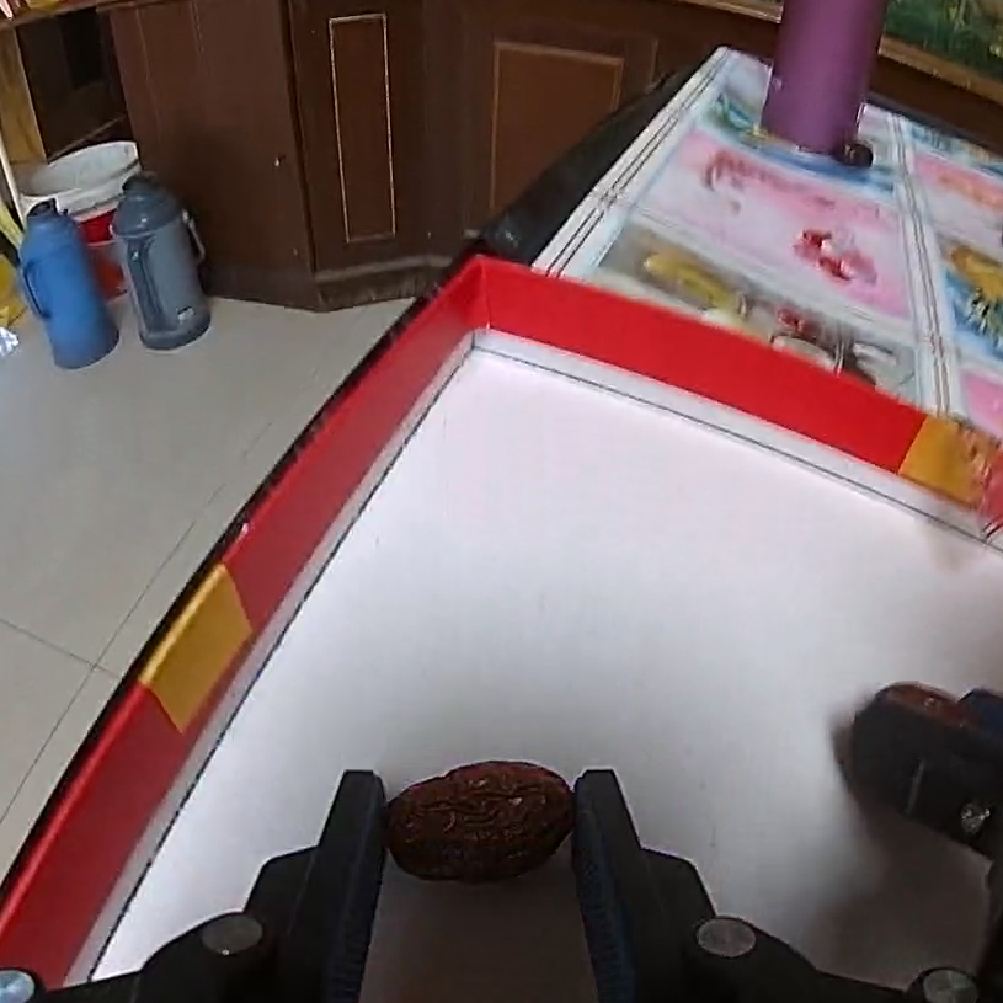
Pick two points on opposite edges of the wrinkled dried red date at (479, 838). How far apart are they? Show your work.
Real size ≈ 2.0 cm
Endpoints: (479, 763), (479, 884)
Size in the image = 884 - 763 = 121 px
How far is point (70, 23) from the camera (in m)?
1.226
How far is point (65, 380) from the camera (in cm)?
137.6
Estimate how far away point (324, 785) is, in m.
0.132
